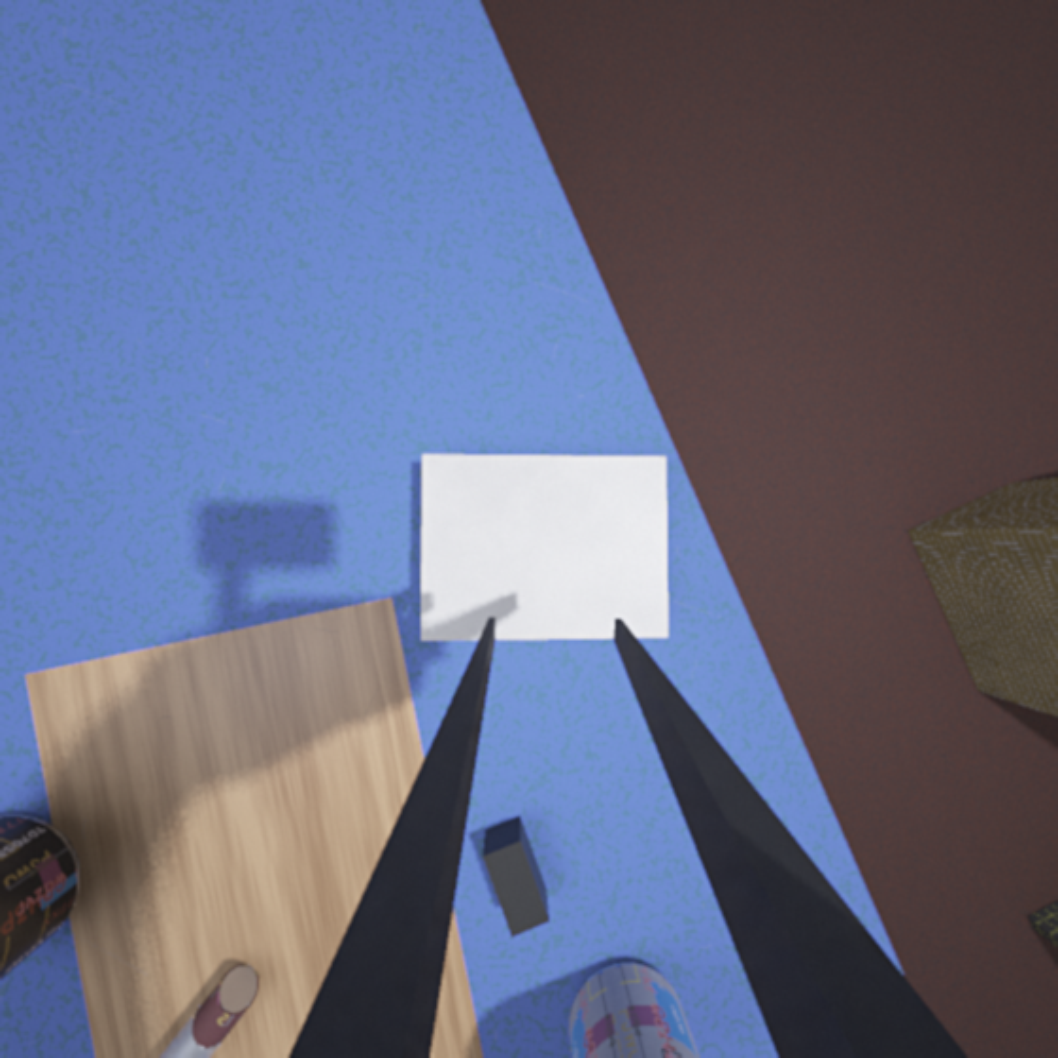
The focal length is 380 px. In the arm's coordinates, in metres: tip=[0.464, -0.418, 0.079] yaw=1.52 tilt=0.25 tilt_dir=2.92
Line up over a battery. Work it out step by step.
Battery: pixel (216, 1015)
Spot straight below the gripper: (540, 597)
Error right in the image ≈ -0.163 m
Error up in the image ≈ -0.214 m
Image right, in the arm's axes = (cos(yaw), sin(yaw)) = (cos(1.52), sin(1.52)) = (0.051, 0.999)
Image up, in the arm's axes = (-sin(yaw), cos(yaw)) = (-0.999, 0.051)
Move = error right × image right + error up × image up = -0.163 × (0.051, 0.999) + (-0.214) × (-0.999, 0.051) = (0.205, -0.174) m
Target = tip + move = (0.464, -0.418) + (0.205, -0.174) = (0.669, -0.592) m
Distance to move = √(0.205² + (-0.174)²) = 0.269 m
Already lined up (within 0.02 m)? 0.269 ≥ 0.02, so no
